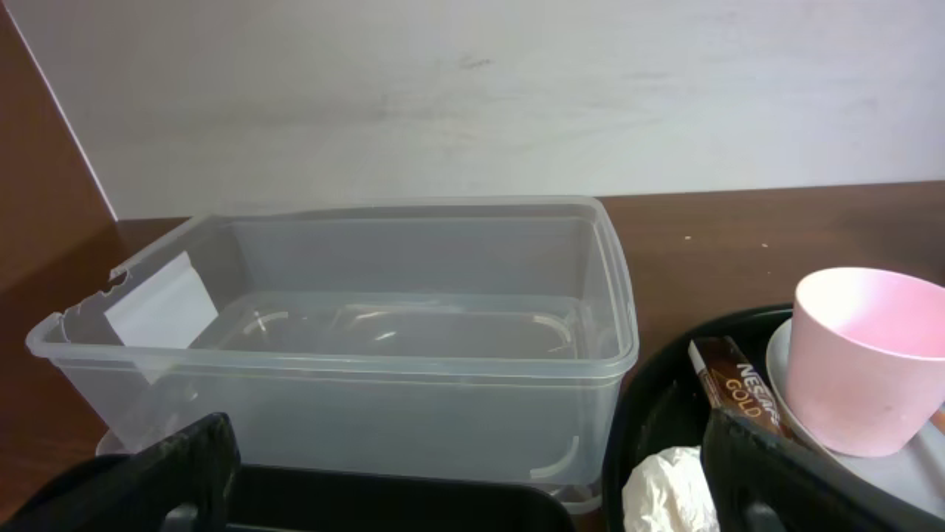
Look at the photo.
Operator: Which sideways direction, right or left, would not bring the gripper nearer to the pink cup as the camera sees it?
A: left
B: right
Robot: A
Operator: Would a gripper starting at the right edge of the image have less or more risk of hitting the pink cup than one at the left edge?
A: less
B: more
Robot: B
